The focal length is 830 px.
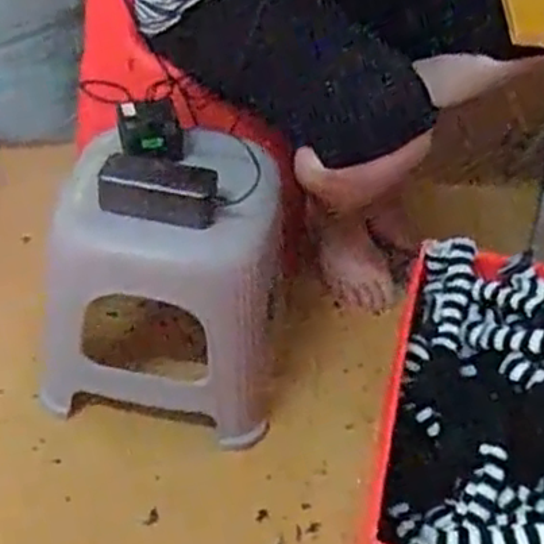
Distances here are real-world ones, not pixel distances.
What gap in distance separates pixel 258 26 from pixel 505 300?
591 millimetres

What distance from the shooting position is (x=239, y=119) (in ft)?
4.23

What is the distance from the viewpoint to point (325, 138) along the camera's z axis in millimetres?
1322

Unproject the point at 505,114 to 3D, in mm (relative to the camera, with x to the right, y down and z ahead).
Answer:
(363, -249, 1370)

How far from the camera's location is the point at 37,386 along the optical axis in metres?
1.12

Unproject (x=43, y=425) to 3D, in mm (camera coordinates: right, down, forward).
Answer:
(-309, 209, 1095)

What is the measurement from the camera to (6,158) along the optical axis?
164.3cm

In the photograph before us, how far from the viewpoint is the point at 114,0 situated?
1.30 m

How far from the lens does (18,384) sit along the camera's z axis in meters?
1.14

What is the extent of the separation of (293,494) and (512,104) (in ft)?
2.31

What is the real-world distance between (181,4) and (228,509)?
0.69 metres

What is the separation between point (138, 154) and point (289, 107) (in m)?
0.35

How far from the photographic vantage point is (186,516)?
103.6cm

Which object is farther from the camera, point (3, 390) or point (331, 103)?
point (331, 103)

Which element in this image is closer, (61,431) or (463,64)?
(61,431)

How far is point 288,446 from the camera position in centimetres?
111.7

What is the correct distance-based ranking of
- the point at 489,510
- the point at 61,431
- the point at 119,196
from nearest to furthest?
the point at 489,510 < the point at 119,196 < the point at 61,431

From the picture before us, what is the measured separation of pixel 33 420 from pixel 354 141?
65.0cm

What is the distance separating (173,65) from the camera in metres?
1.24

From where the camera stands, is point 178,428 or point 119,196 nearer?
point 119,196

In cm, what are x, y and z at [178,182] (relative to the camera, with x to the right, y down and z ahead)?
(-11.1, -10.5, 97.1)

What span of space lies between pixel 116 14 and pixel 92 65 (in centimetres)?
8.9

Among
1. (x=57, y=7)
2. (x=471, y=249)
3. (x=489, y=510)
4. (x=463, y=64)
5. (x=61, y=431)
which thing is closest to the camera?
(x=489, y=510)
